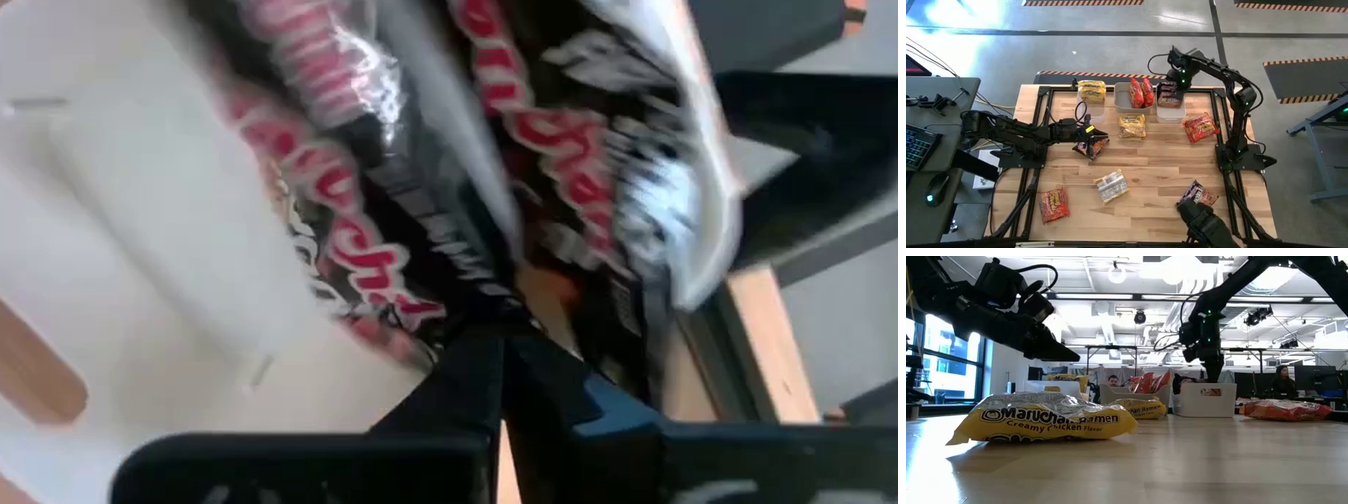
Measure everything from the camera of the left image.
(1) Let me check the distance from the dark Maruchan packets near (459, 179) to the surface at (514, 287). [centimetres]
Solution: 2.8 cm
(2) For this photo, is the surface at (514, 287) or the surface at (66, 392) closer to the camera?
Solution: The surface at (514, 287)
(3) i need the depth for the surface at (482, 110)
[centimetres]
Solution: 9.1 cm
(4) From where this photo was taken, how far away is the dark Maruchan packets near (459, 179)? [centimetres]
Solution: 9.7 cm
